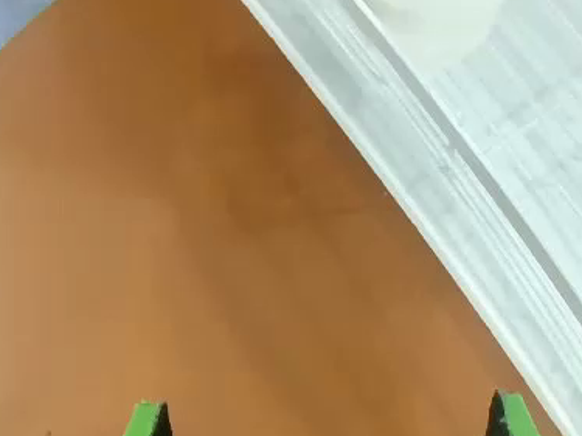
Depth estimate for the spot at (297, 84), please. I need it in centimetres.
About 32.2 cm

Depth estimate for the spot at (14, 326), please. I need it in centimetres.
About 32.7 cm

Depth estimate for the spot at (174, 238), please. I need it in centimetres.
About 31.7 cm

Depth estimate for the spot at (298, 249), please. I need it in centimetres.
About 30.4 cm

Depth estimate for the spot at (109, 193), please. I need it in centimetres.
About 33.1 cm

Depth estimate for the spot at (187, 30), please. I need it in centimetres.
About 34.2 cm

